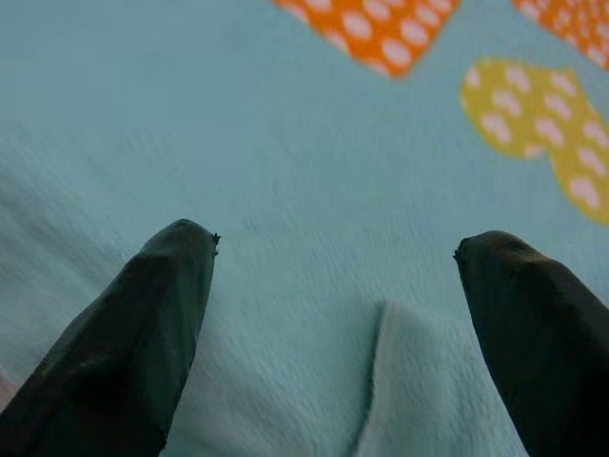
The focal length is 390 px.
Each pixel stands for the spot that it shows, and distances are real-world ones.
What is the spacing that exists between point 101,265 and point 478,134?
0.572 ft

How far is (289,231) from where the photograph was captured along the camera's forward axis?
140 mm

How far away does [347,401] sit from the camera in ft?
0.398

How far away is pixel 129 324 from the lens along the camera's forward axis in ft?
0.201

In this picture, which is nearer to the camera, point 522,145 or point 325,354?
point 325,354

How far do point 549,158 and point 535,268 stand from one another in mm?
161

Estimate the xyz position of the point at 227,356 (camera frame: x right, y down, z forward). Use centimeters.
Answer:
(-2.3, 3.9, 11.7)

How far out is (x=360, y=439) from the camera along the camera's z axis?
0.117m

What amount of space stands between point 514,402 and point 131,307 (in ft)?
0.244

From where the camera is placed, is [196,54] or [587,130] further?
[587,130]

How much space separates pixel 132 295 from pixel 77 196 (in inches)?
2.98

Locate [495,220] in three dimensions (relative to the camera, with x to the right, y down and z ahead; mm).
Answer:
(83, -2, 170)

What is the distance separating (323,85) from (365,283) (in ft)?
0.299

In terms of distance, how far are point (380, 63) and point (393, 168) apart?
0.063 meters

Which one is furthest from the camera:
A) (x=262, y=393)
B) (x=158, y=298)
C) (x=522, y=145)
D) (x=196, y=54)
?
(x=522, y=145)

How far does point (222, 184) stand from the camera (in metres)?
0.141

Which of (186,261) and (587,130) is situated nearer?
(186,261)

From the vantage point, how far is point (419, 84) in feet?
0.641

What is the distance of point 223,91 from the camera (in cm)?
15.6

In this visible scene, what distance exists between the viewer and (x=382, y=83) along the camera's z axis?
18.7 centimetres

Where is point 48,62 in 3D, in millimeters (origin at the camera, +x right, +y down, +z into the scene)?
(-91, -58, 138)

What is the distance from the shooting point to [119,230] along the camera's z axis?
123 millimetres

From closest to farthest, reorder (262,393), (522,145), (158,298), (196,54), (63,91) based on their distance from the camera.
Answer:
(158,298) → (262,393) → (63,91) → (196,54) → (522,145)
